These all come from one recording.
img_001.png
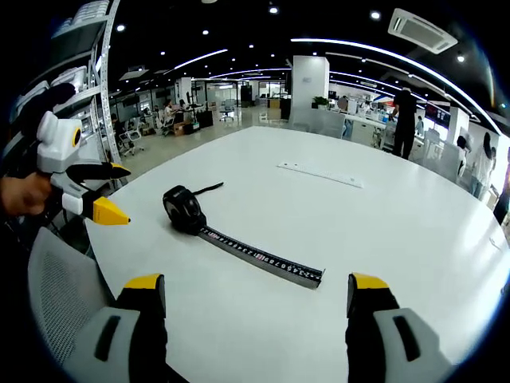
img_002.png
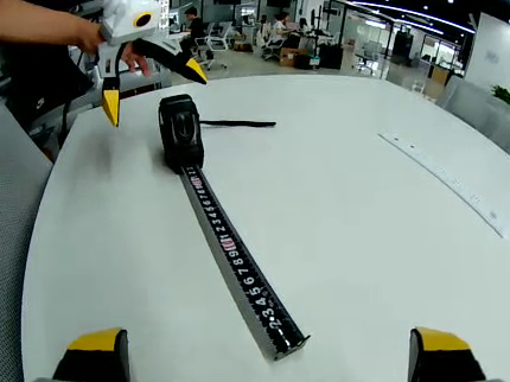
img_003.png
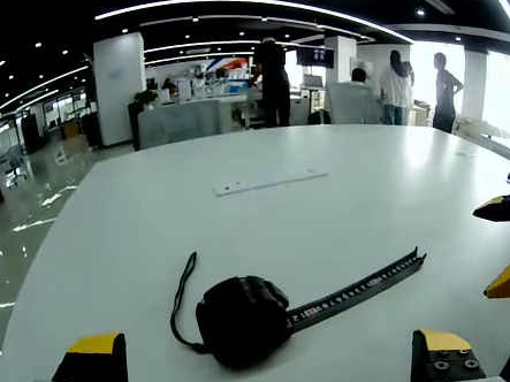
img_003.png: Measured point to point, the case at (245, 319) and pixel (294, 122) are 3.8 meters apart.
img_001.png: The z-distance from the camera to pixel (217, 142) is 0.8 meters.
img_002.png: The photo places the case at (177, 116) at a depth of 0.3 meters.
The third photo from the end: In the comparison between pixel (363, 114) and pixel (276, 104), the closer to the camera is pixel (363, 114).
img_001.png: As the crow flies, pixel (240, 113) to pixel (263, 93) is 1.3 meters.
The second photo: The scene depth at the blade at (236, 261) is 0.2 meters.
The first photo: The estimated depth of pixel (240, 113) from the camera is 5.5 meters.
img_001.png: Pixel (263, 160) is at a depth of 0.6 meters.
